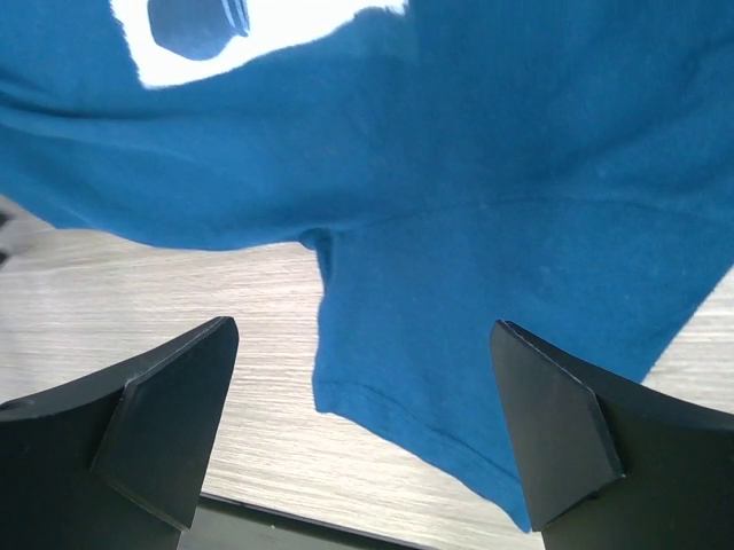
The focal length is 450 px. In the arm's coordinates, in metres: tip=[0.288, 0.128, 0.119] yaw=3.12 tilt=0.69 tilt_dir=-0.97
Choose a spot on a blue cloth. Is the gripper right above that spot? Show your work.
Blue cloth: at (521, 163)
Spot straight below the gripper: (449, 251)
Gap right in the picture ≈ 0.032 m
Gap up in the picture ≈ 0.048 m
Picture right, in the arm's axes = (cos(yaw), sin(yaw)) = (cos(3.12), sin(3.12)) = (-1.000, 0.022)
Picture up, in the arm's axes = (-sin(yaw), cos(yaw)) = (-0.022, -1.000)
Move = gap right · picture right + gap up · picture up = 0.032 · (-1.000, 0.022) + 0.048 · (-0.022, -1.000) = (-0.033, -0.047) m
Target = tip + move = (0.288, 0.128) + (-0.033, -0.047) = (0.255, 0.081) m
Length of the move = √((-0.033)² + (-0.047)²) = 0.057 m
Lined up (within 0.02 m)? 0.057 ≥ 0.02, so no
